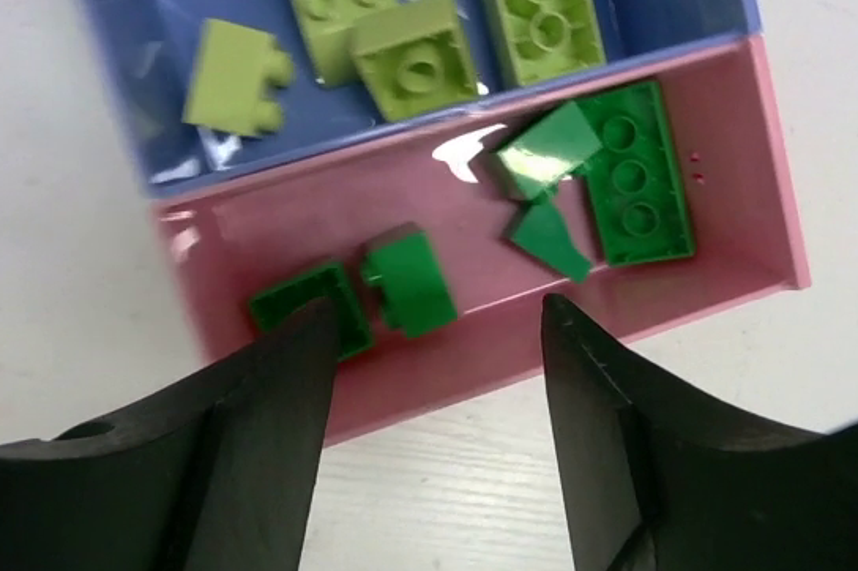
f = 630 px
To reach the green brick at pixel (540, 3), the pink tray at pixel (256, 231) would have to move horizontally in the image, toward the right.
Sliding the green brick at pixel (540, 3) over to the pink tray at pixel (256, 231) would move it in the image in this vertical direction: down.
